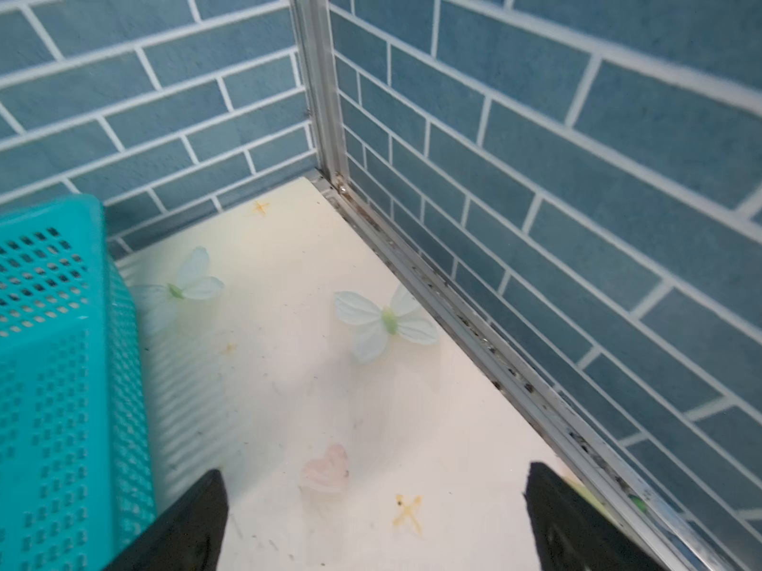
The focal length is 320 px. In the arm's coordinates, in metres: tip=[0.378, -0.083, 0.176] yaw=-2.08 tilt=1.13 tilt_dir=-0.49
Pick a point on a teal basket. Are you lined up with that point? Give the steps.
Teal basket: at (31, 490)
Spot straight below the gripper: (382, 530)
Gap right in the image: about -0.283 m
Gap up in the image: about 0.024 m
Image right, in the arm's axes = (cos(yaw), sin(yaw)) = (cos(-2.08), sin(-2.08)) = (-0.487, -0.873)
Image up, in the arm's axes = (-sin(yaw), cos(yaw)) = (0.873, -0.487)
Move = gap right * image right + gap up * image up = -0.283 * (-0.487, -0.873) + 0.024 * (0.873, -0.487) = (0.159, 0.235) m
Target = tip + move = (0.378, -0.083) + (0.159, 0.235) = (0.537, 0.152) m
Length of the move = sqrt(0.159^2 + 0.235^2) = 0.284 m
Lined up (within 0.02 m)? 0.284 >= 0.02, so no
